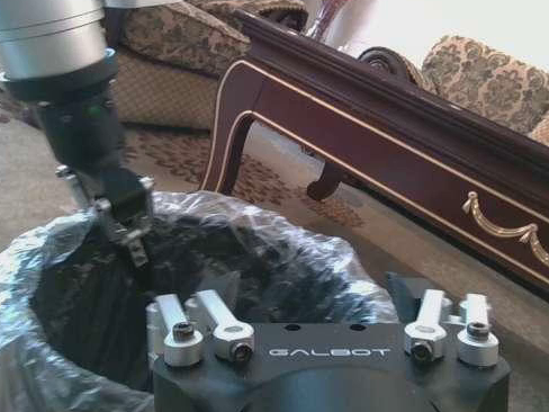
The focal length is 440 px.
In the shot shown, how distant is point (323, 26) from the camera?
2996mm

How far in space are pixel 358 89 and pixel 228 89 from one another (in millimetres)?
326

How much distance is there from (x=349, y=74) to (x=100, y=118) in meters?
0.66

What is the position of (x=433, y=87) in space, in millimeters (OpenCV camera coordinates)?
(916, -684, 2464)

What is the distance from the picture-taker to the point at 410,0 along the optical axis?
285.0 centimetres

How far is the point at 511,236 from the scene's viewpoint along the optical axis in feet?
2.51

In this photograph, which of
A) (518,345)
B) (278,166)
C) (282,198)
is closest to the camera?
(518,345)

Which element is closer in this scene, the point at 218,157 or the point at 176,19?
the point at 218,157

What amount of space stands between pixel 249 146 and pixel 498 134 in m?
1.41

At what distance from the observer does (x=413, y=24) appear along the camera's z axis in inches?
112.26

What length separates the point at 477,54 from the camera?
2.41 m

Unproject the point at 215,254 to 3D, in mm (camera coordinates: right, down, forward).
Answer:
(-50, 41, 379)

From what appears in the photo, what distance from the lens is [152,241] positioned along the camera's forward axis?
1.183ft

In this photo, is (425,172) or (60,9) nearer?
(60,9)

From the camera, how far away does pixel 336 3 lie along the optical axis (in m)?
2.95

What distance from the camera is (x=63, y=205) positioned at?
0.94m

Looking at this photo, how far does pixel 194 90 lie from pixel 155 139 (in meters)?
0.23
